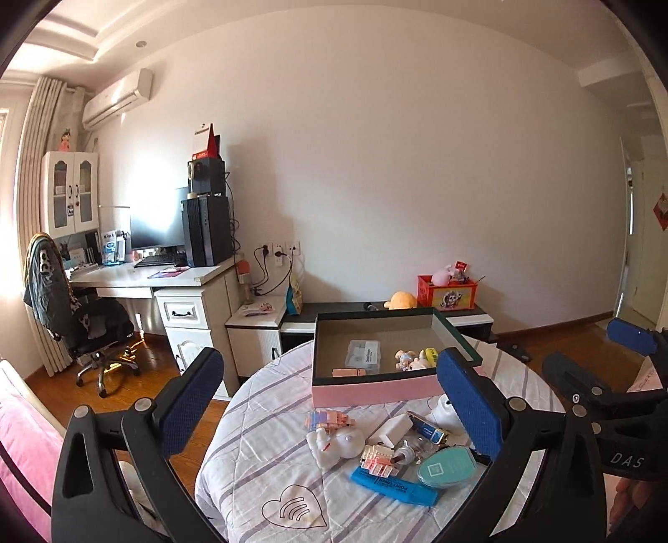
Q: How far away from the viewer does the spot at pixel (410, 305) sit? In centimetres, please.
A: 128.7 cm
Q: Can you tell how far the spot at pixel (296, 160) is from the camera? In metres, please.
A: 1.409 m
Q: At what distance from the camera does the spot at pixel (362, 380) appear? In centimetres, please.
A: 34.8 cm
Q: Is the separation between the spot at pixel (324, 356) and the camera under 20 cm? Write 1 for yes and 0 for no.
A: 0
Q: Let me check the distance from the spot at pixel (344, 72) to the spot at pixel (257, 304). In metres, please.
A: 1.554 m
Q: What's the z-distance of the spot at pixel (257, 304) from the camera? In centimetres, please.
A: 146.7 cm
